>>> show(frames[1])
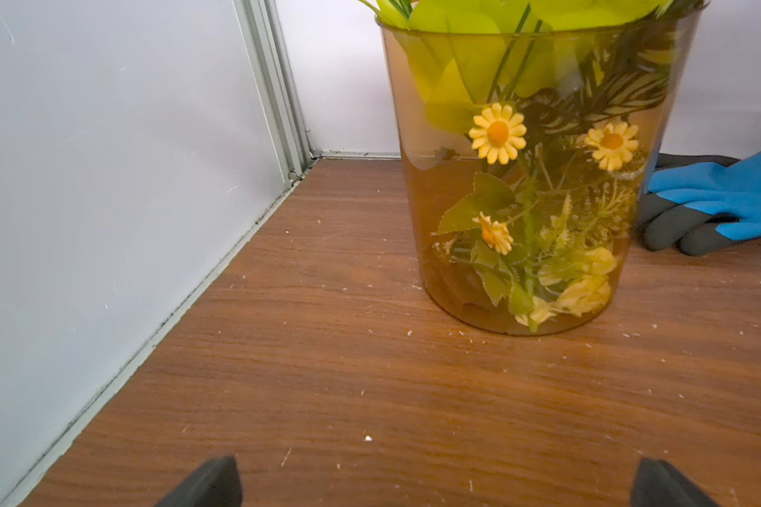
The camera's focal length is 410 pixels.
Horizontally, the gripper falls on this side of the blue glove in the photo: left
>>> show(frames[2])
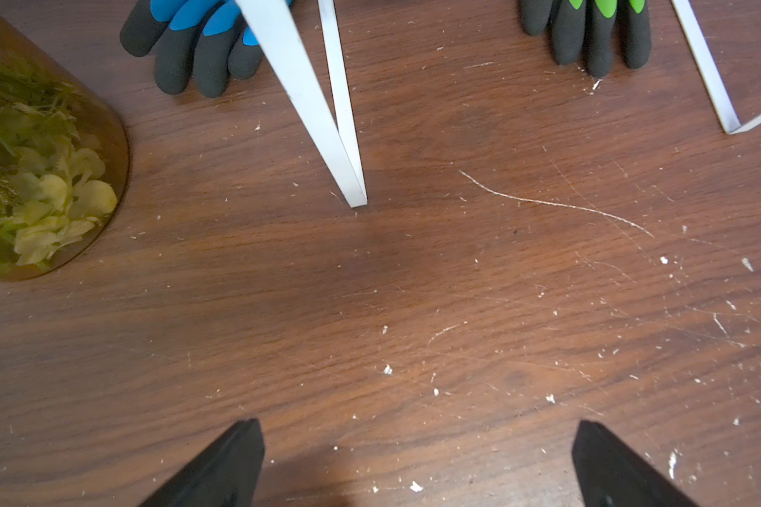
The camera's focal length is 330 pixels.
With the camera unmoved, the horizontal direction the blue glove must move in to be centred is right.
